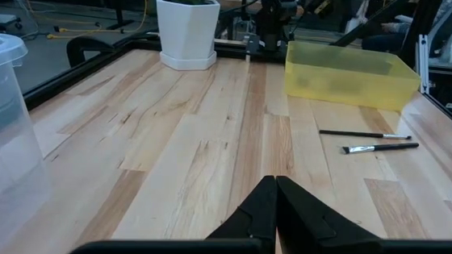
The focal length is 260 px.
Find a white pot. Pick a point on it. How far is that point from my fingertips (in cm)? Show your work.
Where the fingertips would meet: pixel (278, 188), depth ≈ 11.0 cm
White pot: pixel (186, 22), depth ≈ 53.2 cm
Forward = object depth - fingertip depth = 53.2 - 11.0 = 42.2 cm
Right of the fingertips ≈ -14.8 cm
Down from the fingertips ≈ -26.6 cm
Total distance = √(forward² + right² + down²) = √(42.2² + (-14.8)² + (-26.6)²) = 52.0 cm
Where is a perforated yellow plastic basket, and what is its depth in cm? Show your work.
Pixel: (348, 76)
Edge pixels: (286, 67), (418, 85)
Span in the image = √((418 - 286)² + (85 - 67)²) = 133 px
Physical span ≈ 24.3 cm
Depth = focal length · physical span / span in the image = 260 · 24.3 / 133 = 47.5 cm
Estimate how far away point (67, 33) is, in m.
3.63
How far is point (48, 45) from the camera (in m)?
3.28
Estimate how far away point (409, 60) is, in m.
0.67
